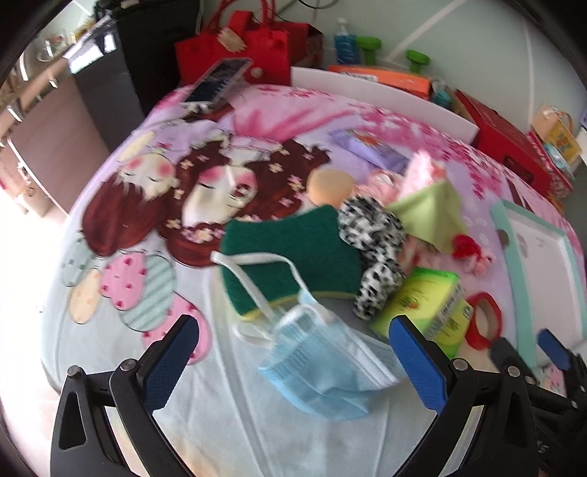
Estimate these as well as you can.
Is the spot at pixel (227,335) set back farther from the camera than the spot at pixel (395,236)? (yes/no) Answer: yes
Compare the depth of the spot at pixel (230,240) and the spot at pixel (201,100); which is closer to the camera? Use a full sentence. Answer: Comparing the spot at pixel (230,240) with the spot at pixel (201,100), the nearer to the camera is the spot at pixel (230,240).
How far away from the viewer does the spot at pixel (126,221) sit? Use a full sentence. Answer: The camera sees the spot at pixel (126,221) at a depth of 200 mm.
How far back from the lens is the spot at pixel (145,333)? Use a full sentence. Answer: Along the camera's viewing axis, the spot at pixel (145,333) is 154 mm out.
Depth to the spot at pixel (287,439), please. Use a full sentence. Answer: From the lens, the spot at pixel (287,439) is about 123 mm away.
